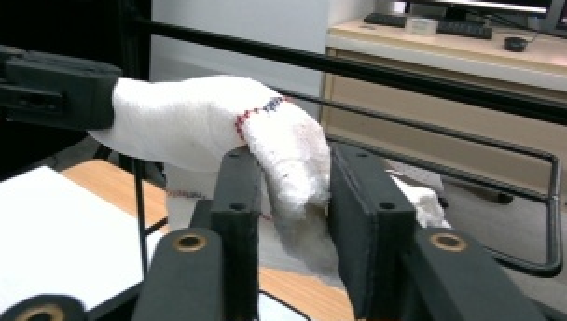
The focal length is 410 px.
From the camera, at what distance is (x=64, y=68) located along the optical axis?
0.520 feet

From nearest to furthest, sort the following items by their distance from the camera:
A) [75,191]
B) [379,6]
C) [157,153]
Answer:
[157,153]
[75,191]
[379,6]

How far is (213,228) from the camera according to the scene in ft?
0.241

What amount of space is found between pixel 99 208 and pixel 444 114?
1.109 m

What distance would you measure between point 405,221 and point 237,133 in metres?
0.073

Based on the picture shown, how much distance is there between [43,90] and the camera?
152mm

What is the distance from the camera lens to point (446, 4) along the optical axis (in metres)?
1.557

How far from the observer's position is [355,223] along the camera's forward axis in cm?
8.3

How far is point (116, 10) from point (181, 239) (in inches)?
61.45

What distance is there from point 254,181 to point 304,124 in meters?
0.049

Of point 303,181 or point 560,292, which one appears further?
point 560,292

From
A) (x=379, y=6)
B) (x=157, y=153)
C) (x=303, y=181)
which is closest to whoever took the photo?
(x=303, y=181)

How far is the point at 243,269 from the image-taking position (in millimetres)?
75

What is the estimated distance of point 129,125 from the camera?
16.2cm

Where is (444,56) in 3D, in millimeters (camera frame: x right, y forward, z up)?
(471, 1207, 304)

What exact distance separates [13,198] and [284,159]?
62.1 cm

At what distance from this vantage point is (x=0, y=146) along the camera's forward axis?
159.7 centimetres

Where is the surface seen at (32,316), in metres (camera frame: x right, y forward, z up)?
(-0.034, 0.054, -0.021)

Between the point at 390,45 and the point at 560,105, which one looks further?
the point at 390,45

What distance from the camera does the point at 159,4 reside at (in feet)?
5.636

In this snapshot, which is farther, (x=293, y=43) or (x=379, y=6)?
(x=379, y=6)

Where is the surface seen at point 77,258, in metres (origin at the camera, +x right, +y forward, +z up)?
(-0.252, 0.482, -0.120)

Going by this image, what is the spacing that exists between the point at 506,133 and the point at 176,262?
1.377 metres
